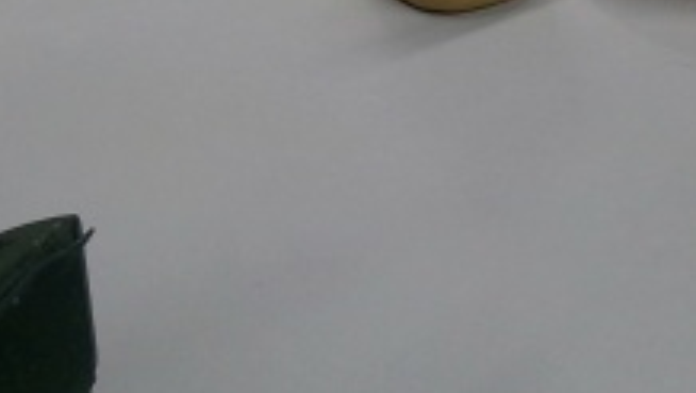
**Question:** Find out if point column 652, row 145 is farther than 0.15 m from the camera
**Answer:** Yes.

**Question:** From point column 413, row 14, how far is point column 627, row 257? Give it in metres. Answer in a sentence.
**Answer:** The segment joining point column 413, row 14 and point column 627, row 257 has a length of 0.165 m.

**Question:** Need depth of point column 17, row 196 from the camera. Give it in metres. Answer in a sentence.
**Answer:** From the viewpoint of this photo, point column 17, row 196 is 0.226 m away.

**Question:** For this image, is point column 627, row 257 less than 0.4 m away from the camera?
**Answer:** Yes.

